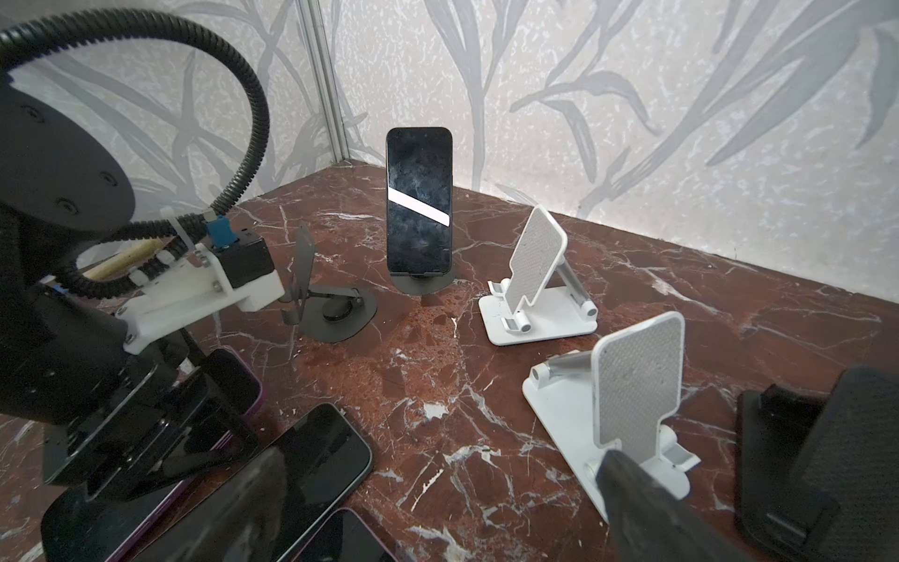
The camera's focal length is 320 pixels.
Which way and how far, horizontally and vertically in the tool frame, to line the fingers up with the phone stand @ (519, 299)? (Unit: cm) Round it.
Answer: right: 7 and down: 6
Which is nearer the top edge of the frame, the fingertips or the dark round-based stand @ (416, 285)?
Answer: the dark round-based stand @ (416, 285)
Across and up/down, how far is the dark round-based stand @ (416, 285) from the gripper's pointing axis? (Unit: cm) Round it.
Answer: left: 3 and down: 9
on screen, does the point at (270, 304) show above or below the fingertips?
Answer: above
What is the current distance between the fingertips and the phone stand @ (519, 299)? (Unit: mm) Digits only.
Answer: 221
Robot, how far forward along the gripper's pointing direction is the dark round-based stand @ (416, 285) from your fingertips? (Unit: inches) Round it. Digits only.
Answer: 11
